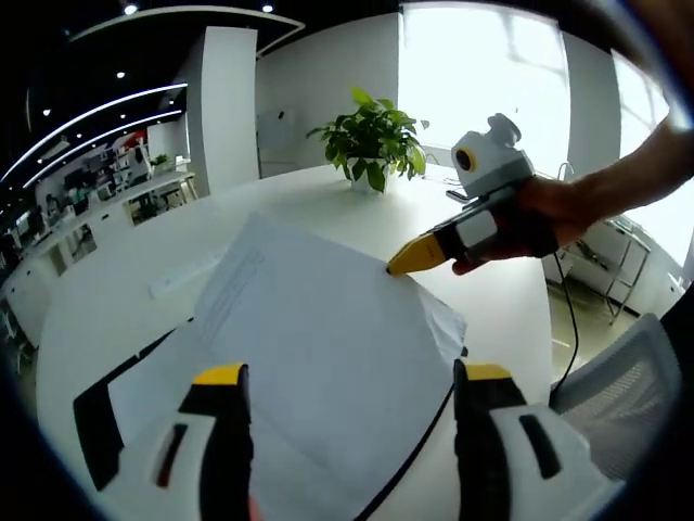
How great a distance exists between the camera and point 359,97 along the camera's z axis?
0.65 m

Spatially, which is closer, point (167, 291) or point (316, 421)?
point (316, 421)

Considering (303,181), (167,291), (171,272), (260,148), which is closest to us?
(167,291)

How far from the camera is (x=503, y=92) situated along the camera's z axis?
131.2 cm

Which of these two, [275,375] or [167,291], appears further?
[167,291]

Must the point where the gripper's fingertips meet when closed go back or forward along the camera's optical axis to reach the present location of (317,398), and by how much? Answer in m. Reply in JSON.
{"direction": "forward", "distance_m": 0.048}

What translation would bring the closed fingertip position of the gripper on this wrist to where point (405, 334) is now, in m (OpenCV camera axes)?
(0.041, 0.001, 0.058)

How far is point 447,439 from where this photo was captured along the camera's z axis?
0.15m

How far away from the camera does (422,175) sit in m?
1.17

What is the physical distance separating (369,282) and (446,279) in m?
0.21

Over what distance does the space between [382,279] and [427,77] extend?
247.0cm

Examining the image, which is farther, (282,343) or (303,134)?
(303,134)

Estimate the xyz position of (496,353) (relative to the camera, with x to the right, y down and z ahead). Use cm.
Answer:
(18.2, 11.5, 22.5)

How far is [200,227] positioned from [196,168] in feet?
8.02

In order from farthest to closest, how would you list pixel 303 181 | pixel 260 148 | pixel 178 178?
1. pixel 260 148
2. pixel 178 178
3. pixel 303 181

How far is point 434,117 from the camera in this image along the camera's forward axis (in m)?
1.85

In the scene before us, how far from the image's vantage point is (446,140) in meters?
1.90

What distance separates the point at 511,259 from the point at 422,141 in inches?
81.28

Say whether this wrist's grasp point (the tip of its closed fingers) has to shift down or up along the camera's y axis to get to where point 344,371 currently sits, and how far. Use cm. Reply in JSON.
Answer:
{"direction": "down", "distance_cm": 3.1}

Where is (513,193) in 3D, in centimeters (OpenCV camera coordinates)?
(13.9, -5.7, 15.2)

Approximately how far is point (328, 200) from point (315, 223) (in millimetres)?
187

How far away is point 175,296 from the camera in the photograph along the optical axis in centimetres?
30.2

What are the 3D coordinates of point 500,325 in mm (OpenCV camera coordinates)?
(213, 91, 263)

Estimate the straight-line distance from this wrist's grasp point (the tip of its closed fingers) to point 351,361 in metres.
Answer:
0.06

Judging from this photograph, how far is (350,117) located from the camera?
63.0 centimetres

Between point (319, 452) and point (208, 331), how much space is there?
7.36 inches

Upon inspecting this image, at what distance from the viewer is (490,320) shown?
273 millimetres
